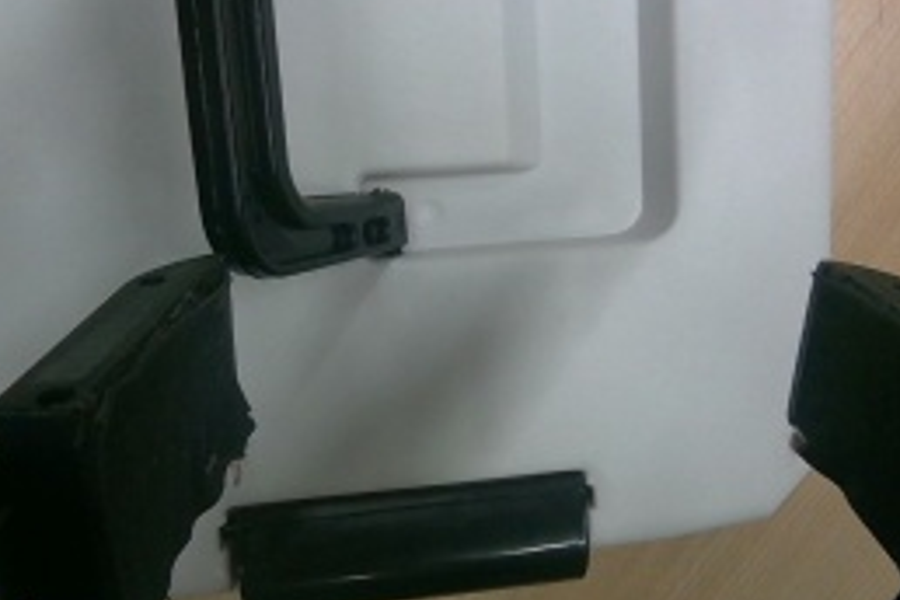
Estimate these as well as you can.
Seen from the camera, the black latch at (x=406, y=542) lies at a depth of 14.4 centimeters.
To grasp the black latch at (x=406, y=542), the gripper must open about 2.1 centimeters.
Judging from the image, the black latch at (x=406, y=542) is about 6.9 centimeters long.
